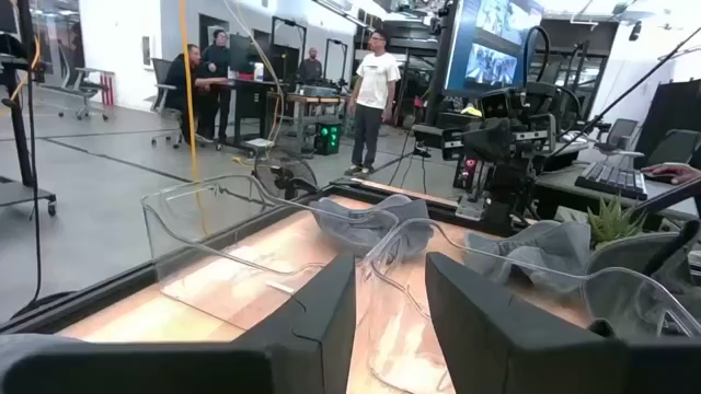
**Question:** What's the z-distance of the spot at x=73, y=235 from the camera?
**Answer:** Roughly 2.205 metres.

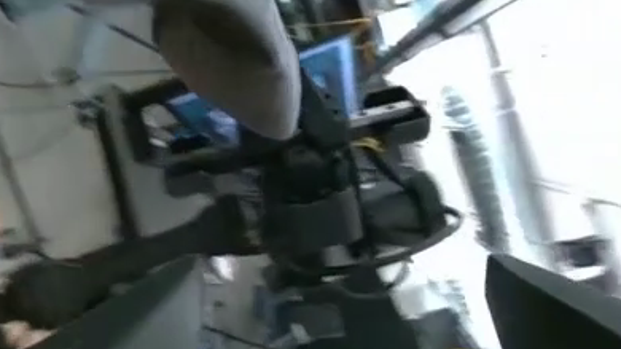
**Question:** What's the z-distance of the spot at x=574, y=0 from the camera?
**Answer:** Roughly 2.802 metres.

